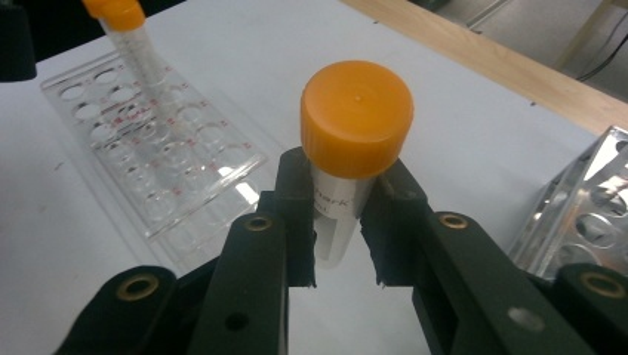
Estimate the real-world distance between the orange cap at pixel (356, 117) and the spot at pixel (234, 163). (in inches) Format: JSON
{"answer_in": 5.8}

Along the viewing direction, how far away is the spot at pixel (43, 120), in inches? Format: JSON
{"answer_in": 11.6}

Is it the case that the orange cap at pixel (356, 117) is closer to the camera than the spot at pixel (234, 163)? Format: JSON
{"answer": true}

